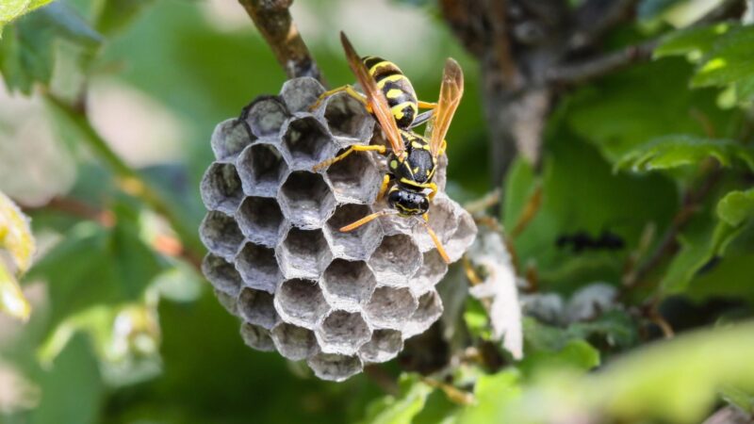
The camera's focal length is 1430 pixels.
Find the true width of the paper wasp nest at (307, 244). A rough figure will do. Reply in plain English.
From the image, the width of the paper wasp nest at (307, 244) is estimated at 1 inch.
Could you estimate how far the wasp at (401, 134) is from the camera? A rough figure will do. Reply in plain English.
The distance from the camera to the wasp at (401, 134) is 5 inches.
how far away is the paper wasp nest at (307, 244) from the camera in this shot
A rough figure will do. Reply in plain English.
The picture puts the paper wasp nest at (307, 244) at a depth of 5 inches.
